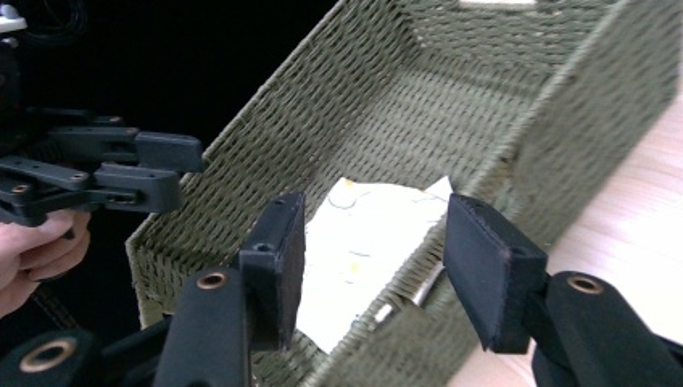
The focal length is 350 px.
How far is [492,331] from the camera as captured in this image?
7.6cm

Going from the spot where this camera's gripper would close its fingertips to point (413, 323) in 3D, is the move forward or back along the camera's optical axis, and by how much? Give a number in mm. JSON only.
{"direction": "forward", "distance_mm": 64}

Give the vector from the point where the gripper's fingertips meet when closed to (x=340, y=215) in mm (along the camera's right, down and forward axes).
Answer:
(-8, 11, 219)

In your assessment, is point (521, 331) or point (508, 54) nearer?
point (521, 331)

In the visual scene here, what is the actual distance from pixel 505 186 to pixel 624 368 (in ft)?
0.448

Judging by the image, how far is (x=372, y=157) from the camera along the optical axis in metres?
0.378

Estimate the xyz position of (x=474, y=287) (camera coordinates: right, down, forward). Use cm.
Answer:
(3.2, 2.2, 8.4)

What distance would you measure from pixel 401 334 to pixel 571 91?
148 mm

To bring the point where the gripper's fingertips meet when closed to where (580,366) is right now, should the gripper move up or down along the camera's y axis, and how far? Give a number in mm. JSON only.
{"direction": "down", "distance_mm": 18}

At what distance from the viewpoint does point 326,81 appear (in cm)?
37.7

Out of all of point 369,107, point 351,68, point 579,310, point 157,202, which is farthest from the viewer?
point 369,107

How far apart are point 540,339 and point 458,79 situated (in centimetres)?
34.2

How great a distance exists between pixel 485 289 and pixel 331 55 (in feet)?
1.105

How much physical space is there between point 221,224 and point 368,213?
17.1 cm

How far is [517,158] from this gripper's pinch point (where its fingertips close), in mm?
100

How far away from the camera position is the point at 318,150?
40.7 centimetres

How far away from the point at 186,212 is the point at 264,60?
1.960ft

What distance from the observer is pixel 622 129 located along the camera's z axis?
221 millimetres

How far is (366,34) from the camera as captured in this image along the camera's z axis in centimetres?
37.9

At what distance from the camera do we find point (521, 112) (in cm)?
30.1

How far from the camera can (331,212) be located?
345 millimetres

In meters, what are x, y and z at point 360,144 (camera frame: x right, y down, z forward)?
(0.023, -0.057, 0.399)

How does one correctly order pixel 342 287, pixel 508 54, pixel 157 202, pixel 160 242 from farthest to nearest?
1. pixel 160 242
2. pixel 508 54
3. pixel 342 287
4. pixel 157 202

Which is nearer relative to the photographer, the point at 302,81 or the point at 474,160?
the point at 474,160

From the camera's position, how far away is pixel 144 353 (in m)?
0.065

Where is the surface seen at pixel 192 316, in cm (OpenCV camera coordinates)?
(-2.6, 2.2, 6.1)

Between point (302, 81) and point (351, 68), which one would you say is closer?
point (302, 81)
